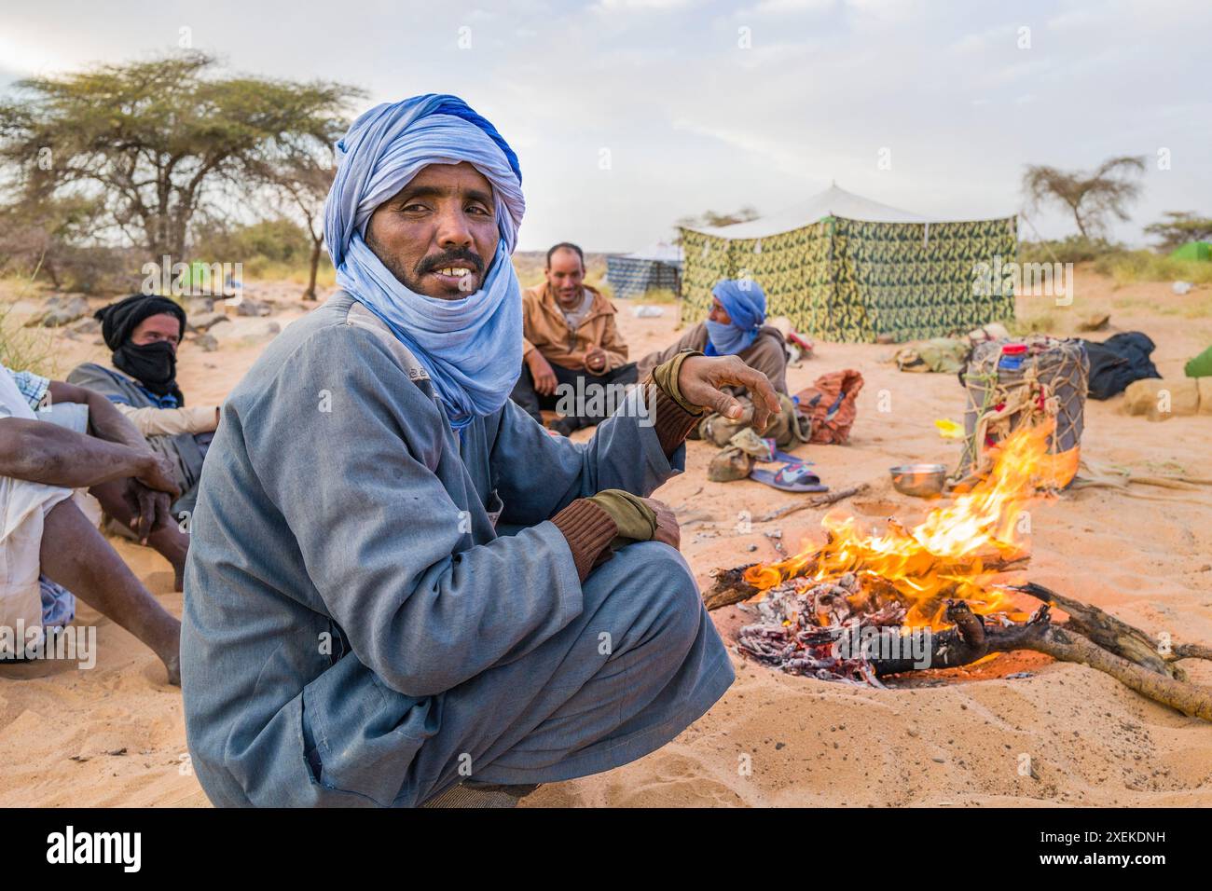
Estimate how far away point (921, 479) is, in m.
5.234
